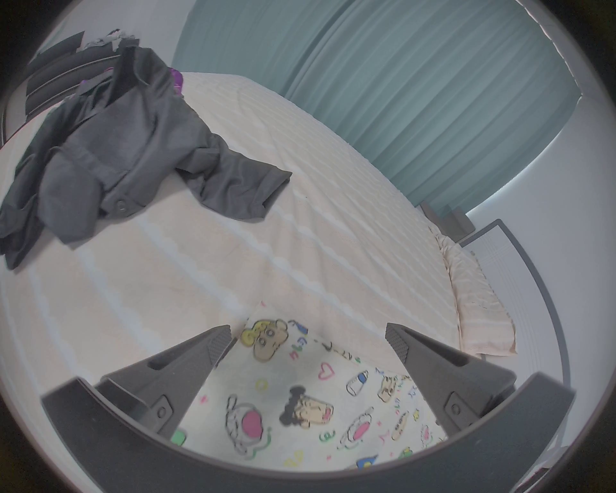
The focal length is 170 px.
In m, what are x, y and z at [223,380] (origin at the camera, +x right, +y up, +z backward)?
(-0.074, -0.118, -0.113)

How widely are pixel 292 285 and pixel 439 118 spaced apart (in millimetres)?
1437

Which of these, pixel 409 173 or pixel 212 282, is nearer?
pixel 212 282

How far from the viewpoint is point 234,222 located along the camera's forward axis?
0.21 m

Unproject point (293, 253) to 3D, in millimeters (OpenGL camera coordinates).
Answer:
(-19, -9, -233)

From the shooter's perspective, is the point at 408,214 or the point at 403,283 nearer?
the point at 403,283

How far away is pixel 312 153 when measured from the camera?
47.7 cm

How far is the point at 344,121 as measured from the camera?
3.323ft

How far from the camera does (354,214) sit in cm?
39.5

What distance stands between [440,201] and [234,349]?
1652 mm

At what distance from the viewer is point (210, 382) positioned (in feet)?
0.35

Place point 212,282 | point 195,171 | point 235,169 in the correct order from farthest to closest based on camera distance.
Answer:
point 235,169, point 195,171, point 212,282

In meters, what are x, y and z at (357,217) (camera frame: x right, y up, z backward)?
(0.124, 0.073, -0.397)

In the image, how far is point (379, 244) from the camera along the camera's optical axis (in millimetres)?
387

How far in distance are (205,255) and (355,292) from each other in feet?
0.72

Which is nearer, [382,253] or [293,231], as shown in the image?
[293,231]

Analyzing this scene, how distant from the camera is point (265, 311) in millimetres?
169

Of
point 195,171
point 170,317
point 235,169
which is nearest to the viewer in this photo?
point 170,317

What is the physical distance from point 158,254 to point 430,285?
64.3 cm

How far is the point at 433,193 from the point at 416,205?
0.606 ft

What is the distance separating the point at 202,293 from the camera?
145 mm

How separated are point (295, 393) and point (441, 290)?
611 mm

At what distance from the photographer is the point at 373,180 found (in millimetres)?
690
